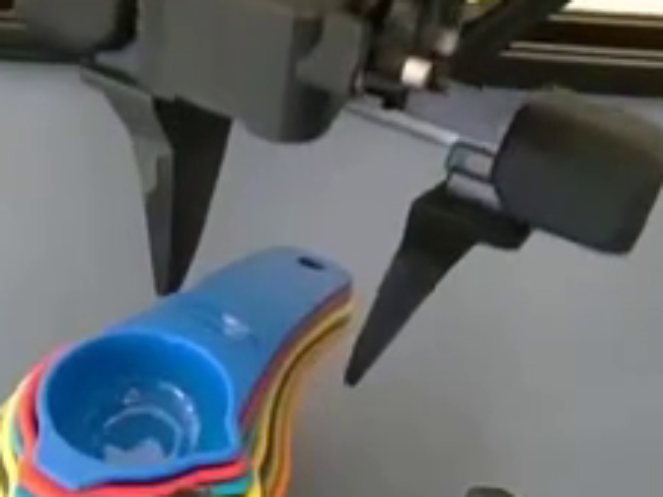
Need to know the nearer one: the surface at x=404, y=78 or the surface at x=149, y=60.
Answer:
the surface at x=149, y=60
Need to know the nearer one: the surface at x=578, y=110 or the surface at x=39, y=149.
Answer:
the surface at x=578, y=110
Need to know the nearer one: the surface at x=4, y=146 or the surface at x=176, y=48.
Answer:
the surface at x=176, y=48
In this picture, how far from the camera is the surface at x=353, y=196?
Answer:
46.6 centimeters
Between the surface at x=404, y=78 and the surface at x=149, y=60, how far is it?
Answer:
6.8 centimeters
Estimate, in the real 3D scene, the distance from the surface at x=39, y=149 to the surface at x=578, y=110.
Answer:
29.9 centimeters
